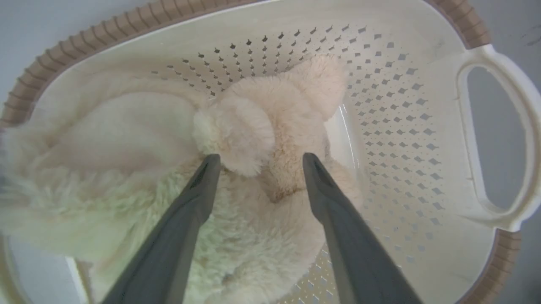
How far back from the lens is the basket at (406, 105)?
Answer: roughly 6.8 inches
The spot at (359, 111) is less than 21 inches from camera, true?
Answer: yes
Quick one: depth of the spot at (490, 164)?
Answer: roughly 11.5 inches
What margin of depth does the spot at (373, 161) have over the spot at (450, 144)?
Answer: roughly 3.3 inches
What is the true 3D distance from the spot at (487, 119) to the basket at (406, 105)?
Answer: roughly 9.2 inches
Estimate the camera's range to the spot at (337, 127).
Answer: roughly 10.2 inches
